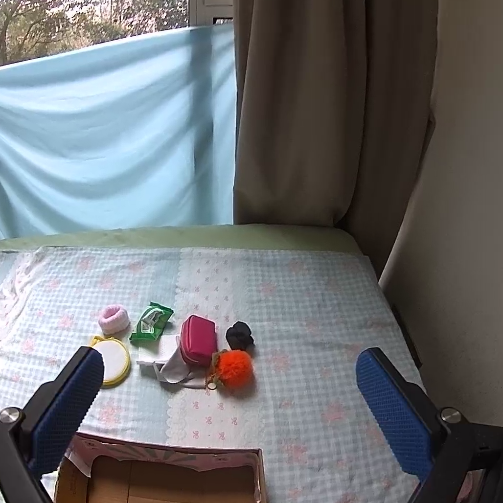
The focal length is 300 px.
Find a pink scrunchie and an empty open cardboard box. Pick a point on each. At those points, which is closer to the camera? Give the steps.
Pink scrunchie: pixel (113, 319), depth ~ 62.2 cm
Empty open cardboard box: pixel (165, 499), depth ~ 38.4 cm
Depths: 38.4 < 62.2
Answer: empty open cardboard box
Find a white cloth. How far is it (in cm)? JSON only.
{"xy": [173, 365], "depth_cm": 55.8}
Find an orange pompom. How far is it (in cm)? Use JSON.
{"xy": [235, 368], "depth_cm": 53.2}
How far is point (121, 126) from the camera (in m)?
0.913
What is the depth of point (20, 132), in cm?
86.2
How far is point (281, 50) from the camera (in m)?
0.602
